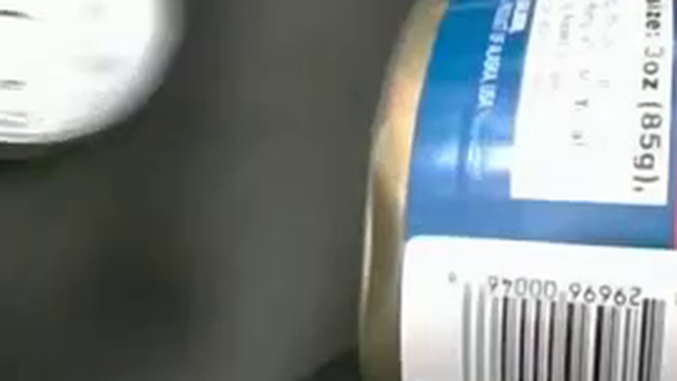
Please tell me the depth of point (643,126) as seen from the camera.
7.9 cm

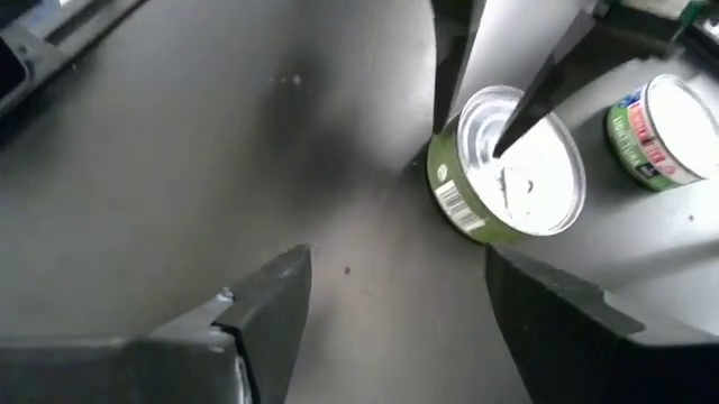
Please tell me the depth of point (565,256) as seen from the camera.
22.9 cm

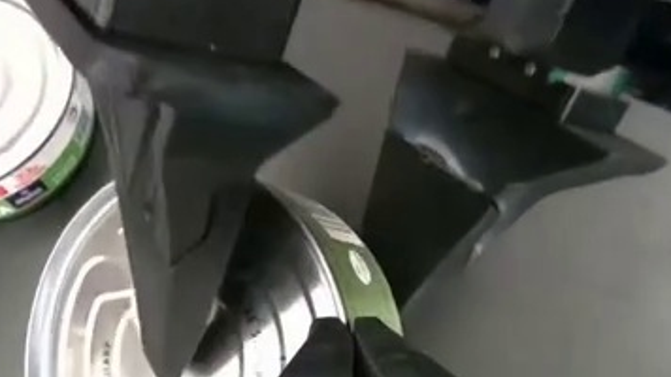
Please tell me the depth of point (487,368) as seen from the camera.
21.8 cm

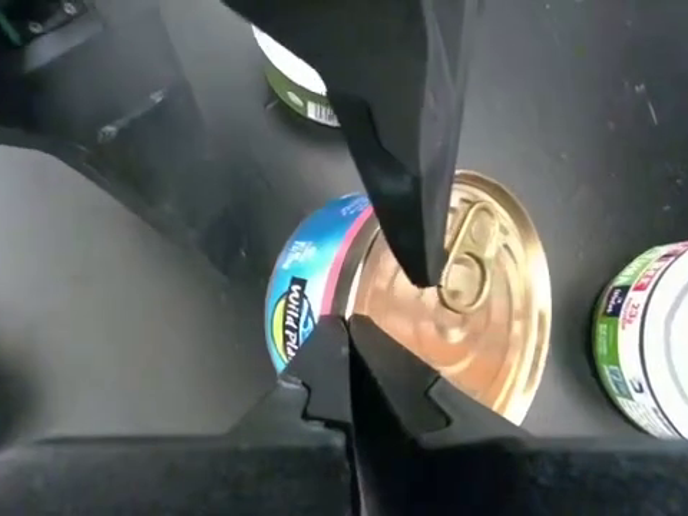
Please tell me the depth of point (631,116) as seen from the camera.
21.8 cm

